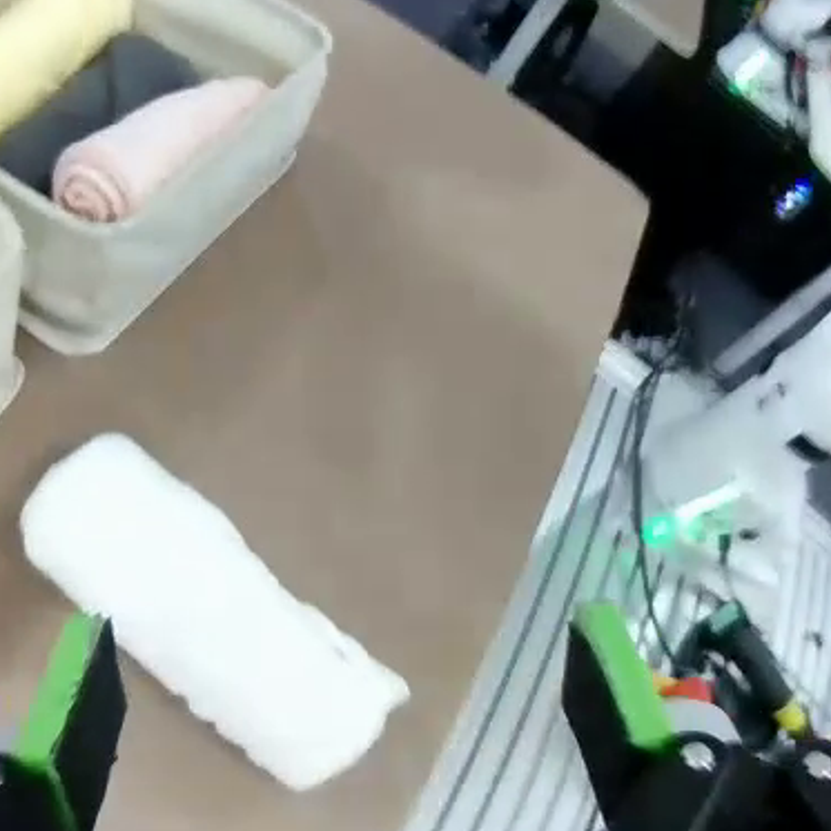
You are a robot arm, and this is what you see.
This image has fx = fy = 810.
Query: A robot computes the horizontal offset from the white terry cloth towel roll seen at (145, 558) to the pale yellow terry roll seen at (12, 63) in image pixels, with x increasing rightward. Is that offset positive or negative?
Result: negative
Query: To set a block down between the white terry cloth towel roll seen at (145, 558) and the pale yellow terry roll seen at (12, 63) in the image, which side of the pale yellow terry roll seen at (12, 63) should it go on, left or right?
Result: right
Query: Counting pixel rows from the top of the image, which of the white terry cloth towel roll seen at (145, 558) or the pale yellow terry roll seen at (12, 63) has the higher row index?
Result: the white terry cloth towel roll
